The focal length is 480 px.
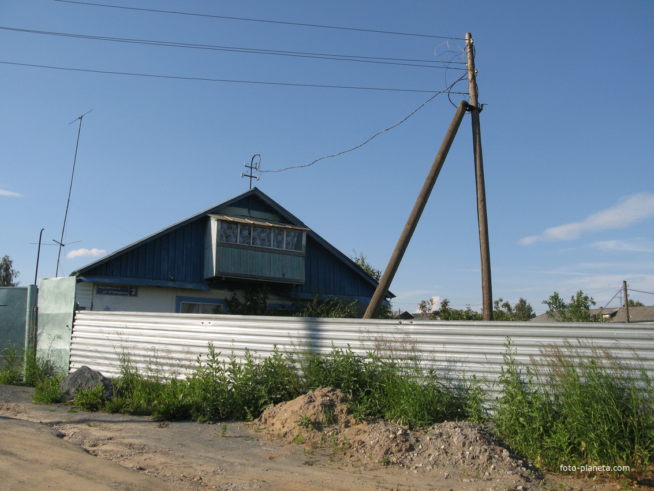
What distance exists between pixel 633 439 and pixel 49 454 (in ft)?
19.5

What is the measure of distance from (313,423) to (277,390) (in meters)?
1.23

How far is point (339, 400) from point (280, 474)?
1782mm

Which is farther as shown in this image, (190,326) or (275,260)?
(275,260)

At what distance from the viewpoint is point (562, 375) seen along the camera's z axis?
18.2 ft

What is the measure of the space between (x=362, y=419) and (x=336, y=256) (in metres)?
12.1

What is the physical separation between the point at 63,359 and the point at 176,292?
4446 millimetres

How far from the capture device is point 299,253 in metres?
16.1

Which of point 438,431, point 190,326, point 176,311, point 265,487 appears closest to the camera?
point 265,487

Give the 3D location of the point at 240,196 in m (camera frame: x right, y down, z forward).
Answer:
(-2.90, -1.67, 16.23)

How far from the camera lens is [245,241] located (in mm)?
15219

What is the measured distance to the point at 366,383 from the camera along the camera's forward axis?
263 inches

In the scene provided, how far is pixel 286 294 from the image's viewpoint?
651 inches

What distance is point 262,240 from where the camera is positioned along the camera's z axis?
15531 mm

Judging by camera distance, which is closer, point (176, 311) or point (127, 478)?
point (127, 478)

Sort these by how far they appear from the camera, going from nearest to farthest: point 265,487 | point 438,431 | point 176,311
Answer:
point 265,487, point 438,431, point 176,311

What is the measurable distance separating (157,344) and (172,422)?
2.28 metres

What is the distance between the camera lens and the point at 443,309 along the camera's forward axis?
19.0 m

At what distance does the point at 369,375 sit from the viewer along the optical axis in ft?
22.0

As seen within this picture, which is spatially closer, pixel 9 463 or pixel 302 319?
pixel 9 463

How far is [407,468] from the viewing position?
4.94 metres

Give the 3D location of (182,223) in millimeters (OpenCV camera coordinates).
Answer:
(-4425, -661, 14695)

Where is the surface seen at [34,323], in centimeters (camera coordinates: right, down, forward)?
(-676, 181, 1112)
